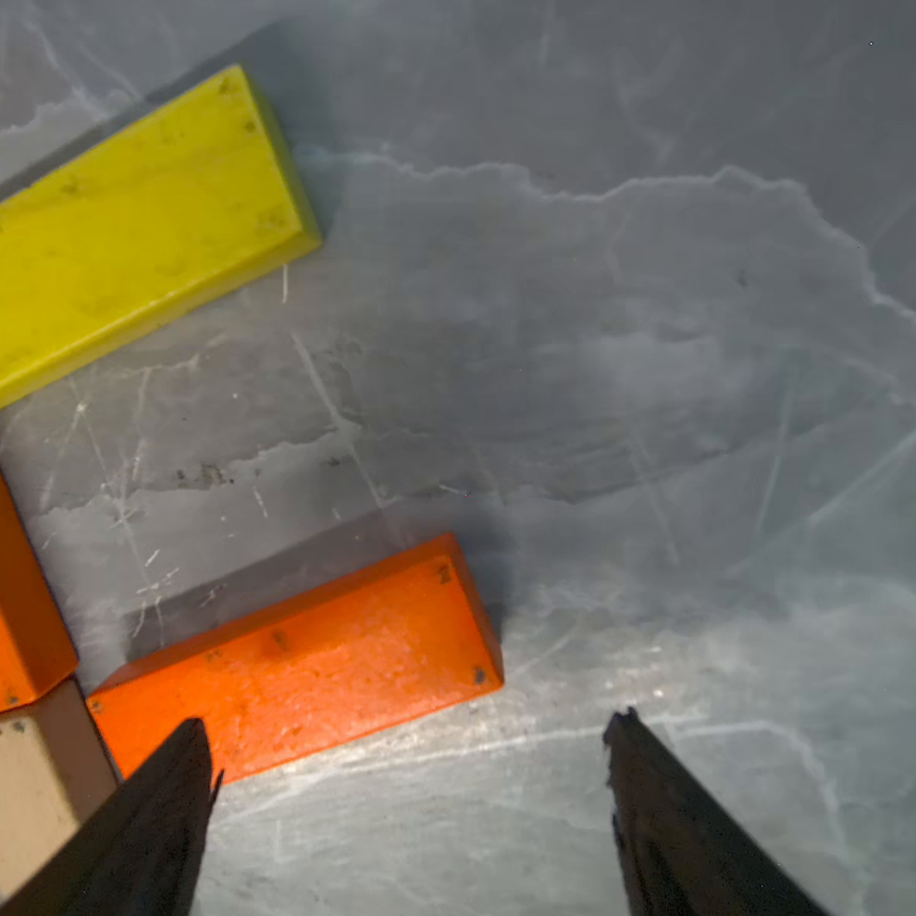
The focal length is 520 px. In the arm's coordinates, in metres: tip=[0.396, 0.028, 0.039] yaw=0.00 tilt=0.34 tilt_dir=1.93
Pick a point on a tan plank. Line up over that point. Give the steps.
Tan plank: pixel (22, 777)
Where the gripper would land: (423, 703)
Gap right in the image ≈ -0.094 m
Gap up in the image ≈ -0.026 m
Image right, in the arm's axes = (cos(yaw), sin(yaw)) = (cos(0.00), sin(0.00)) = (1.000, 0.000)
Image up, in the arm's axes = (-sin(yaw), cos(yaw)) = (0.000, 1.000)
Move = gap right * image right + gap up * image up = -0.094 * (1.000, 0.000) + (-0.026) * (0.000, 1.000) = (-0.094, -0.026) m
New position = tip + move = (0.396, 0.028) + (-0.094, -0.026) = (0.302, 0.002) m
Distance to move = sqrt((-0.094)^2 + (-0.026)^2) = 0.098 m
Lined up already (within 0.02 m)? 0.098 >= 0.02, so no
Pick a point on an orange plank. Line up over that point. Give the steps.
Orange plank: pixel (311, 649)
Where the gripper would land: (423, 703)
Gap right in the image ≈ -0.024 m
Gap up in the image ≈ 0.009 m
Image right, in the arm's axes = (cos(yaw), sin(yaw)) = (cos(0.00), sin(0.00)) = (1.000, 0.000)
Image up, in the arm's axes = (-sin(yaw), cos(yaw)) = (0.000, 1.000)
Move = gap right * image right + gap up * image up = -0.024 * (1.000, 0.000) + 0.009 * (0.000, 1.000) = (-0.024, 0.009) m
New position = tip + move = (0.396, 0.028) + (-0.024, 0.009) = (0.372, 0.037) m
Distance to move = sqrt((-0.024)^2 + 0.009^2) = 0.026 m
Lined up already (within 0.02 m)? 0.026 >= 0.02, so no
